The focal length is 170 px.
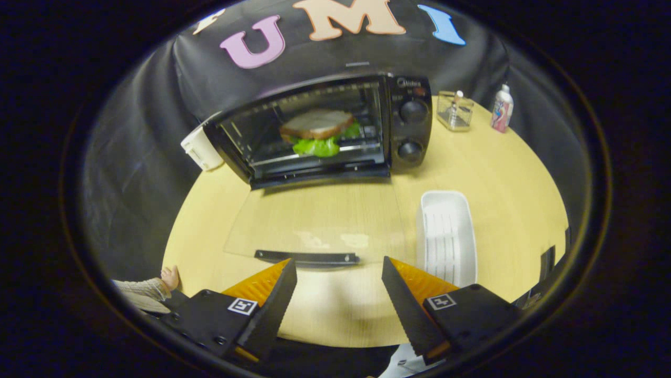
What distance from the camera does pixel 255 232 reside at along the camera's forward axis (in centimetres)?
29.3

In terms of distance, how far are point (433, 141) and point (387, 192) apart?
0.713 feet

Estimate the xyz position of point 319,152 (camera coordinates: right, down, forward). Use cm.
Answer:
(-2.5, -6.7, 26.5)

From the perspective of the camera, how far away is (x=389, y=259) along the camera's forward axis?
129 millimetres

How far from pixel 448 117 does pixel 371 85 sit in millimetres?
327

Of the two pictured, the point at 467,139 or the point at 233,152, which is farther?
the point at 467,139

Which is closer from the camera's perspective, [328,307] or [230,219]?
[328,307]

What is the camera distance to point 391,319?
0.149 metres

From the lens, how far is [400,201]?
0.273 meters

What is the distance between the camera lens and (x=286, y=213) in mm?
308

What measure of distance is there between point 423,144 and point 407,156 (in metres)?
0.038

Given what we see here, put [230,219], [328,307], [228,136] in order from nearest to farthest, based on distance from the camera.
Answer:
[328,307] < [228,136] < [230,219]

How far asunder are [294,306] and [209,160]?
1.789ft

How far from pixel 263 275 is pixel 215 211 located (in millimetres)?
354

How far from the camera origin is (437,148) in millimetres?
340

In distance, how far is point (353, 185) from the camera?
0.318 meters

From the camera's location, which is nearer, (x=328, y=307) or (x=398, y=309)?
(x=398, y=309)

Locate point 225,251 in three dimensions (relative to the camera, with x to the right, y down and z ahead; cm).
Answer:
(-22.3, 14.0, 27.4)

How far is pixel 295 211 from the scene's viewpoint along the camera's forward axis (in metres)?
0.307

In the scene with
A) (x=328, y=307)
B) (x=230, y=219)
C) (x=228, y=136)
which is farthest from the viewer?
(x=230, y=219)

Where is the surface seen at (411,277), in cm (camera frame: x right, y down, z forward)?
(5.3, 7.0, 9.8)

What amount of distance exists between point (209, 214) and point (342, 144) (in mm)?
376

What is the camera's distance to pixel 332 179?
0.306 m
